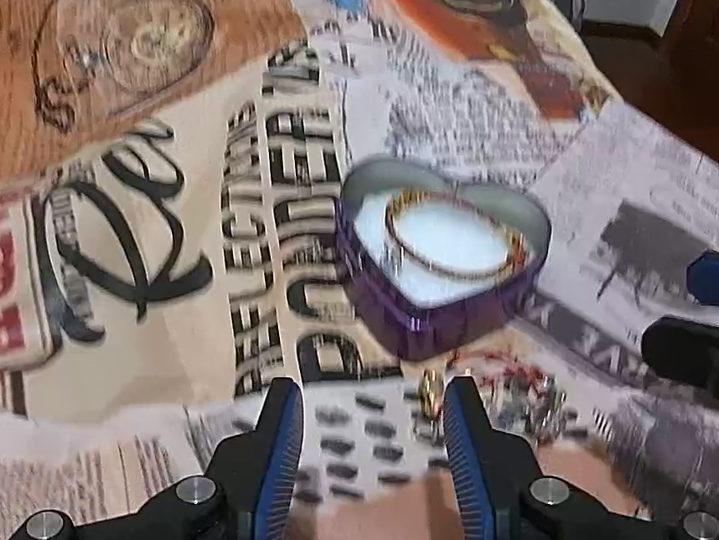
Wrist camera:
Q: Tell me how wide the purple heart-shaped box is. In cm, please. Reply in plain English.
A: I'd say 8.8 cm.
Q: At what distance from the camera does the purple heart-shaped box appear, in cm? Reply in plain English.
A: I'd estimate 19.7 cm.
